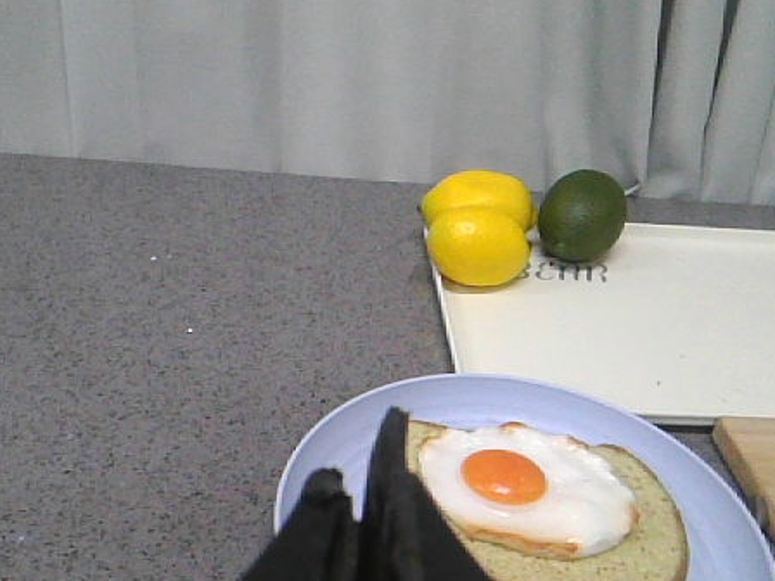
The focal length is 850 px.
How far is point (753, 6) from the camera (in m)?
0.723
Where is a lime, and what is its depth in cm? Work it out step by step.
Pixel: (582, 217)
Edges: (582, 170), (582, 261)
Size in pixels = 261 − 170 = 91 px
Actual size ≈ 7.2 cm
Depth = focal length × actual size / size in pixels = 850 × 7.2 / 91 = 67.3 cm
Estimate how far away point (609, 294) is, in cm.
63.7
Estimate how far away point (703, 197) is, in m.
0.819
